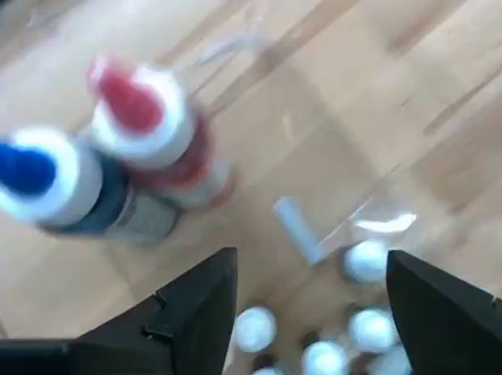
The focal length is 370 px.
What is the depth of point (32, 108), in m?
0.212
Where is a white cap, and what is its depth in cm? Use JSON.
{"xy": [255, 326], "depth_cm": 18.0}
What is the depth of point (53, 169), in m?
0.108
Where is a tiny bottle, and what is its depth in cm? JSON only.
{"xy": [59, 185], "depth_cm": 10.9}
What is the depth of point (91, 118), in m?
0.211
